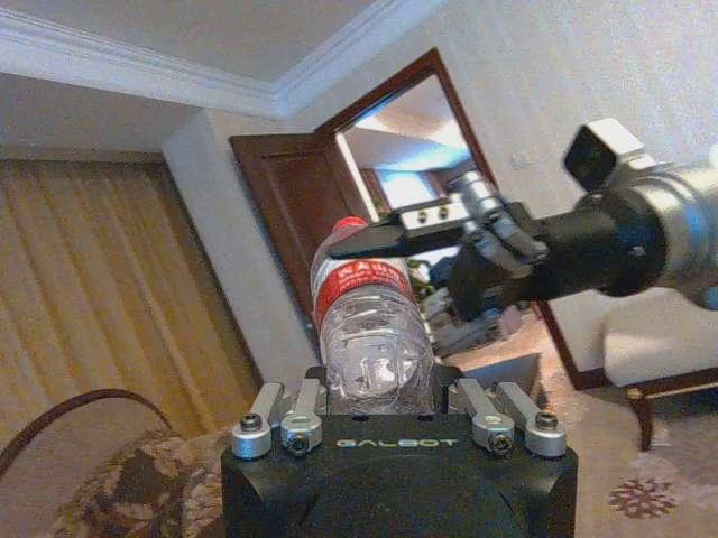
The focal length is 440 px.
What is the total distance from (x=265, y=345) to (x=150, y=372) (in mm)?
579

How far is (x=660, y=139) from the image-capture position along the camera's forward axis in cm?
190.2

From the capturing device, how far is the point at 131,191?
2.535 metres

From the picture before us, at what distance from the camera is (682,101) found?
1852 millimetres

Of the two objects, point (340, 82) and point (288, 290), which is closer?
point (288, 290)

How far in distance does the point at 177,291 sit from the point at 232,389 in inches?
24.95

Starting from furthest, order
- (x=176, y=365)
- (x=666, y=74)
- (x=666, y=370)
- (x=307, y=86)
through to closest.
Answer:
(x=307, y=86)
(x=176, y=365)
(x=666, y=74)
(x=666, y=370)

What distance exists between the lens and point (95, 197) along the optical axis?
2.353 metres

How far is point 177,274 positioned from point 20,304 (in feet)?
2.530

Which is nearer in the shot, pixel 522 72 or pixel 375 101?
pixel 522 72

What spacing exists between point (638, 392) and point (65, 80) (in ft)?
8.056

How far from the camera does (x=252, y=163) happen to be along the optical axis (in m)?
2.252

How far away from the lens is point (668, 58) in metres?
1.854

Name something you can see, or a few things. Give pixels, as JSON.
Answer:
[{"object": "bottle", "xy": [371, 324]}]

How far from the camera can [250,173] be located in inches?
87.91

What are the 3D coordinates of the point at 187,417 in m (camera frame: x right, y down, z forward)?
(-0.890, 0.735, 2.262)

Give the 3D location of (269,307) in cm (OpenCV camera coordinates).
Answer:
(-48.1, 17.3, 233.8)

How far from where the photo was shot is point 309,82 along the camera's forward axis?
8.736 feet
